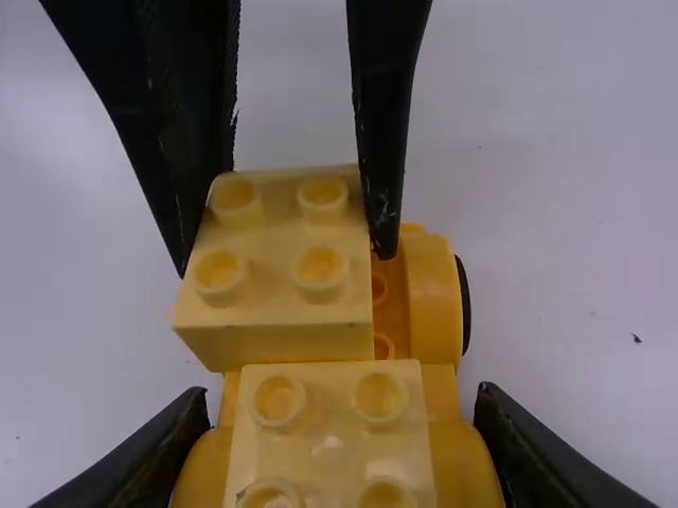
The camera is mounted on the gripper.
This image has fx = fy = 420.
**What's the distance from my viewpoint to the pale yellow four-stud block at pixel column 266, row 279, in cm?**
7.1 centimeters

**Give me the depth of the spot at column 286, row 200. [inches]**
3.1 inches

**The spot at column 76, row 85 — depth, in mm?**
210 millimeters

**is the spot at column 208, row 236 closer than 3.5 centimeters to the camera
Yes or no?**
no

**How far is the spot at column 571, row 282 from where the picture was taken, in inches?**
4.8 inches

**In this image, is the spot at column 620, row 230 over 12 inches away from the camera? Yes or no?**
no

